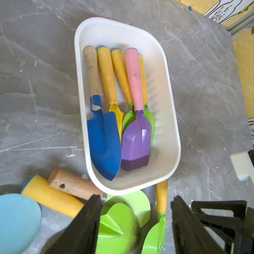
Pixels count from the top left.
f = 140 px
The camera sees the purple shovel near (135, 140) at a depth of 0.241 m.
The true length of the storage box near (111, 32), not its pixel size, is 0.246 m.
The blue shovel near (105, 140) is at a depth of 0.216 m.
